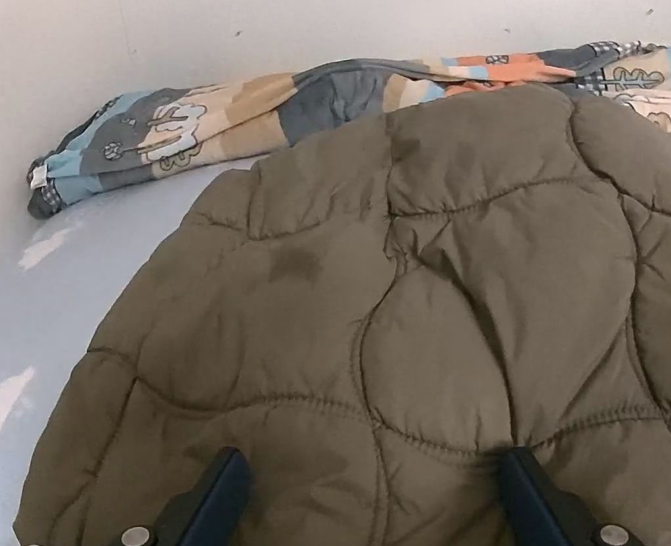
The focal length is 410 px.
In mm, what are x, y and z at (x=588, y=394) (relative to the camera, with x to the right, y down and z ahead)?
(68, 30, 89)

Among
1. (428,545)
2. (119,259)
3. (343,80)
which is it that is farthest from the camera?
(343,80)

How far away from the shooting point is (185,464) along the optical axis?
0.338ft

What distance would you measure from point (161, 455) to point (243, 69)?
1.171 meters

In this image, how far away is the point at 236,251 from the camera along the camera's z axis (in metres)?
0.184

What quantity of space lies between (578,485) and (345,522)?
2.34 inches

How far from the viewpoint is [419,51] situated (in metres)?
0.957

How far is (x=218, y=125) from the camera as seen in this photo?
66.3 centimetres

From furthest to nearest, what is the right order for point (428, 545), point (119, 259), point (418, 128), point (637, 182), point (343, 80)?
point (343, 80), point (119, 259), point (418, 128), point (637, 182), point (428, 545)

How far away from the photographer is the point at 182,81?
108.9cm

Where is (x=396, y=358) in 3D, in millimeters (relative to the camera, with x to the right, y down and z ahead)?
(18, 25, 115)

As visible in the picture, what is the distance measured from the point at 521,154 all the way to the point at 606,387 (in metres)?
0.105

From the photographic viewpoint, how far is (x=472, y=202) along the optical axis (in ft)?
0.490

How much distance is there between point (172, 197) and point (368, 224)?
521 millimetres

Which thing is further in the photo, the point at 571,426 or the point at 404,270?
the point at 404,270

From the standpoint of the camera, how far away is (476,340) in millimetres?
112

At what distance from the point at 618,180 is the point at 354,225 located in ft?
0.376

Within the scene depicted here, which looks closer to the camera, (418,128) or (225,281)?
(225,281)

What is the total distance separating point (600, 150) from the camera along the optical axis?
0.147 meters

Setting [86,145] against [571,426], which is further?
[86,145]

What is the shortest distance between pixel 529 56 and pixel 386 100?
0.345 m

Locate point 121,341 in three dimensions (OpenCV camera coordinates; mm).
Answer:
(-91, 25, 153)

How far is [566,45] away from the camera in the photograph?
2.770ft
